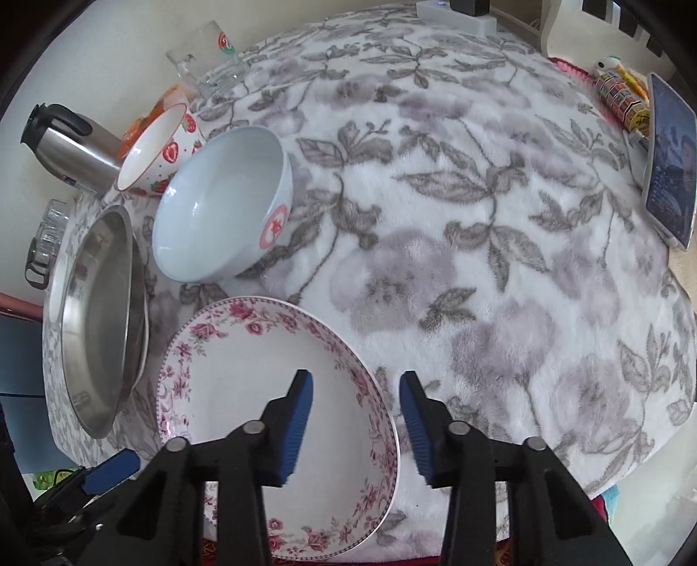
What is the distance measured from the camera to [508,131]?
0.493 ft

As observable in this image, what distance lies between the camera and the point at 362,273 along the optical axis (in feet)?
0.530

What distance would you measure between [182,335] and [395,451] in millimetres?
154

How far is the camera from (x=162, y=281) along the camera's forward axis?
208 mm

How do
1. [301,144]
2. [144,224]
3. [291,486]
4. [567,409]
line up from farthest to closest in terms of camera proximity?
[144,224]
[301,144]
[291,486]
[567,409]

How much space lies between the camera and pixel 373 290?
15.9cm

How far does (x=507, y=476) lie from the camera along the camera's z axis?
6.2cm

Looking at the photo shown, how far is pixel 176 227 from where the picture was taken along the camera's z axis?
16.2 cm

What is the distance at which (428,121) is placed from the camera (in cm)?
16.7

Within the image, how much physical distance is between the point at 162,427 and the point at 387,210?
0.756 ft

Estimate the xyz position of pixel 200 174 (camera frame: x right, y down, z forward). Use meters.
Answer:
(-0.119, -0.102, 0.164)

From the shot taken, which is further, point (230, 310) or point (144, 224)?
point (144, 224)

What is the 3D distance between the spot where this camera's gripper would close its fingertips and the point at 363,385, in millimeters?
6

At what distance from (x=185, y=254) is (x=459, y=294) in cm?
18.5

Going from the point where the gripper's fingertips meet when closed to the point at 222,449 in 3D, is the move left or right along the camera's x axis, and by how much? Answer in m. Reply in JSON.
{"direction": "left", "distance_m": 0.042}

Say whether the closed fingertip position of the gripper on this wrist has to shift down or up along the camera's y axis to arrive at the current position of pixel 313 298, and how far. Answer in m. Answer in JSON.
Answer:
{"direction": "up", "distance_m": 0.042}

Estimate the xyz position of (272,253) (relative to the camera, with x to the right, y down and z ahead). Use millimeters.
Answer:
(-57, -37, 179)

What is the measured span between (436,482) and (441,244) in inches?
5.06

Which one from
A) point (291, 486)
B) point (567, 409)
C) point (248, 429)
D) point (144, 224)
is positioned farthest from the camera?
point (144, 224)

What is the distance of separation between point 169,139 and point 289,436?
25.5 cm

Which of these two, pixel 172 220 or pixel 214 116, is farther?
pixel 214 116

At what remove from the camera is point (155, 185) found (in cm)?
18.8

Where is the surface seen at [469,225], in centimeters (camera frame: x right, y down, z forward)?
(7.2, -5.1, 14.9)

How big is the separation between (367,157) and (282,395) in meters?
0.175

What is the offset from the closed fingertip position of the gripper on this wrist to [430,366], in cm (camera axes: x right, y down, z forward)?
(4.2, -0.3, 1.4)

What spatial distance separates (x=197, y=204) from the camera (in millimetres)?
172
